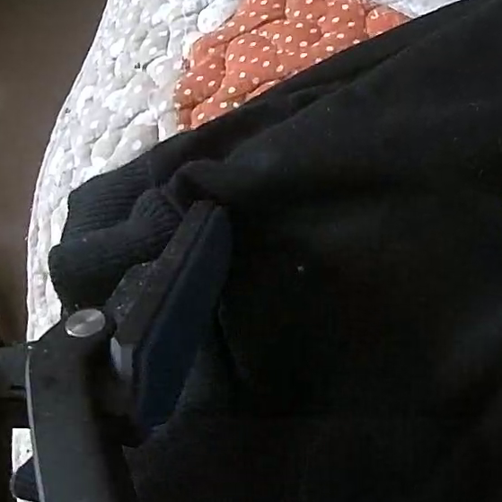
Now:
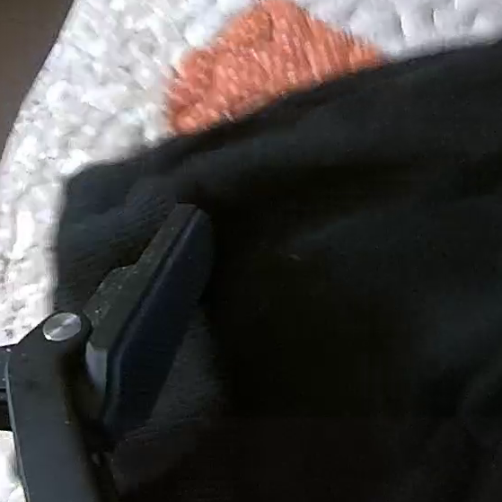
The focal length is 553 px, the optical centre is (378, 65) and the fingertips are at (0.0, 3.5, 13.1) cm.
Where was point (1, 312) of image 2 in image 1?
[41, 325]
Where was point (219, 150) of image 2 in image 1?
[222, 148]
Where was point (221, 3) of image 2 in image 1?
out of view
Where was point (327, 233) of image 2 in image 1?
[345, 219]
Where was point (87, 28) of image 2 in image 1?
[112, 28]
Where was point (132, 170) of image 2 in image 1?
[137, 178]
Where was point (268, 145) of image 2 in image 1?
[276, 135]
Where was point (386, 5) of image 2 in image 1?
out of view
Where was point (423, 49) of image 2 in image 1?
[448, 4]
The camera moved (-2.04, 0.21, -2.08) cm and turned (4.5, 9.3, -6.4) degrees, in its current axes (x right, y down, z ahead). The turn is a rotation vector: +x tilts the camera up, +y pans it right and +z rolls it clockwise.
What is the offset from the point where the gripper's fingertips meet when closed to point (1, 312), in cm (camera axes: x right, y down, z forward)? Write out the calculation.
Same point in image 1: (41, 325)
Lens distortion: large, but it mostly cancels out here
Without the rotation = (41, 325) rotated by (-4.5, -9.3, 6.4) degrees = (-152, 367)
Shift in x = -152 − 1 = -153 px
Pixels from centre = -152 − 378 = -530 px
Depth = (focal length × move right − pixels from centre × move ahead) / shift = (553 × (-2.04) − (-530) × (-2.08)) / (-153) = (-1128.12 − 1102.4) / (-153) = -2230.52 / (-153) = 14.6 cm
Right of the camera ≈ -13.2 cm
Down from the camera ≈ 8.6 cm
Offset = (right, down, depth) − fingertips = (-13.2, 8.6, 14.6) − (0.0, 3.5, 13.1) = (-13.2, 5.1, 1.5) cm
Between the fingers? no
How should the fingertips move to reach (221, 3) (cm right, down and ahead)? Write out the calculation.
Same point in image 1: out of view, so can't triangulate
Depth by eye ≈ 20.8 cm
Right of the camera ≈ -6.1 cm
Down from the camera ≈ -2.4 cm
Offset = (right, down, depth) − fingertips = (-6.1, -2.4, 20.8) − (0.0, 3.5, 13.1) = (-6.1, -5.9, 7.7) cm
Between the fingers? no
